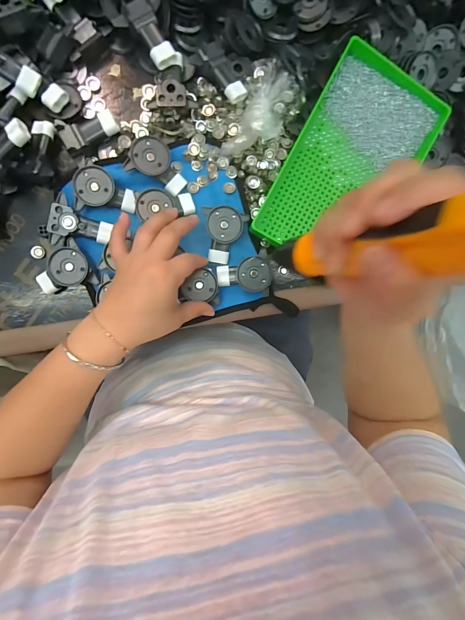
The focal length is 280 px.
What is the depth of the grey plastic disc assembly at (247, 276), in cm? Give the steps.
Endpoints: (217, 281), (271, 272)
Actual span ≈ 6.8 cm
Span in pixels = √((271 - 217)² + (281 - 272)²) = 55 px
Depth = focal length · actual span / span in pixels = 280 · 6.8 / 55 = 34.6 cm
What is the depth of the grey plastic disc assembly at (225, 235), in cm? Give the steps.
Endpoints: (224, 205), (224, 265)
Actual span ≈ 7.2 cm
Span in pixels = 265 - 205 = 60 px
Depth = focal length · actual span / span in pixels = 280 · 7.2 / 60 = 33.6 cm
